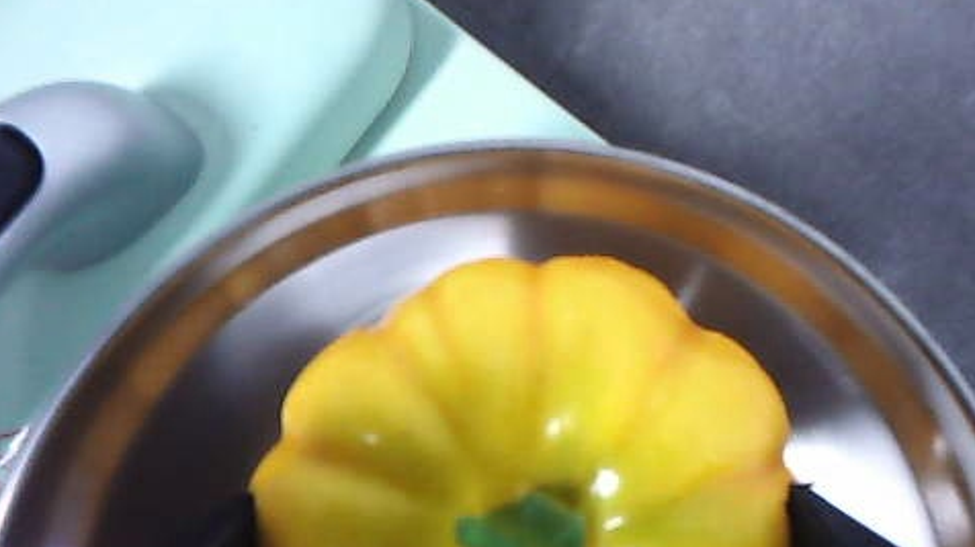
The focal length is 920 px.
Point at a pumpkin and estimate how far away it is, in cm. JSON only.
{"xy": [535, 519], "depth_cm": 10.3}
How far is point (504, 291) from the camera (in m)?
0.113
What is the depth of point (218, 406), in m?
0.158
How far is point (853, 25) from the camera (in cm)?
28.9
